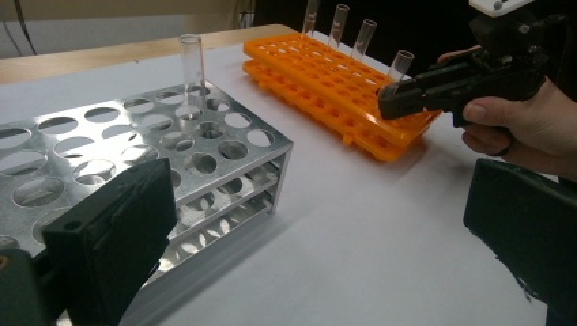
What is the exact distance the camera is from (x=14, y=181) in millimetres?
136

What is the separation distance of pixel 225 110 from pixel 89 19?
1.495 metres

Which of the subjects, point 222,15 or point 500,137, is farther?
point 222,15

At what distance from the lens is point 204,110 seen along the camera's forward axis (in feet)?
0.685

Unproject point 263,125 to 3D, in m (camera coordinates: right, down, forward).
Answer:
(-0.018, -0.027, 0.211)

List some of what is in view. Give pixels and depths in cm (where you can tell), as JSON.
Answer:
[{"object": "metal rack", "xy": [136, 156]}, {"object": "orange rack", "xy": [327, 75], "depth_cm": 35.7}]

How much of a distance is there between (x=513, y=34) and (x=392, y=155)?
141 mm

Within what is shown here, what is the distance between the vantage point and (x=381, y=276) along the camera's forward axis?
223 millimetres

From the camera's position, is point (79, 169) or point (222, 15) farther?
point (222, 15)

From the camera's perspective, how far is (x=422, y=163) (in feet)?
1.136

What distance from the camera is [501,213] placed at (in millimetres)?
79

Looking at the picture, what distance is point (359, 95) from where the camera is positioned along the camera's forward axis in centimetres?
33.6

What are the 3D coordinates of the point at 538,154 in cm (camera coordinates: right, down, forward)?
(24.5, -0.9, 28.8)

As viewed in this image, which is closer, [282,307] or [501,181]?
[501,181]

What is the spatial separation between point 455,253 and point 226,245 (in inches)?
7.65

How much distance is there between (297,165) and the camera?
0.301 metres

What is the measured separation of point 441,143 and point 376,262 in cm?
23.2

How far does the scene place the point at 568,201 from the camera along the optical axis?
0.209ft
